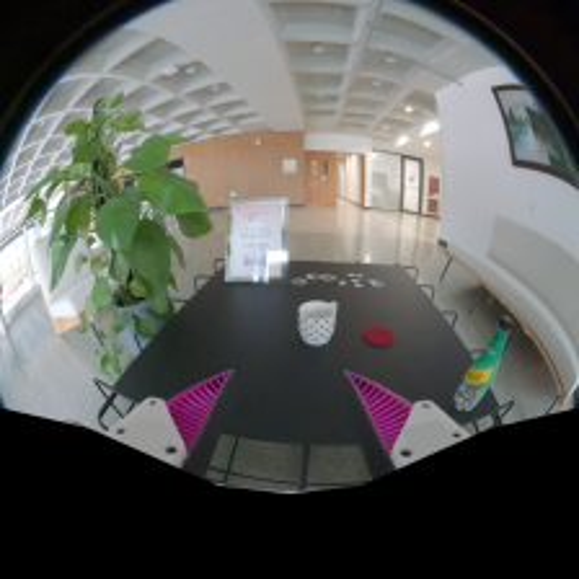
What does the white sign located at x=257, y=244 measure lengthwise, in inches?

Probably 12.7 in.

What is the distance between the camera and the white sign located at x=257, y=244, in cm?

Roughly 86.6 cm.

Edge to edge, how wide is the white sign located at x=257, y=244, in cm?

About 21.8 cm across.

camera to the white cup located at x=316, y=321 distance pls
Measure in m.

0.503 m or so.

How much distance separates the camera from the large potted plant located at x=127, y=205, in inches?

I'd say 17.5 in.

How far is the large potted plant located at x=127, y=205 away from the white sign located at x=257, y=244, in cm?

Estimated: 51.7 cm.

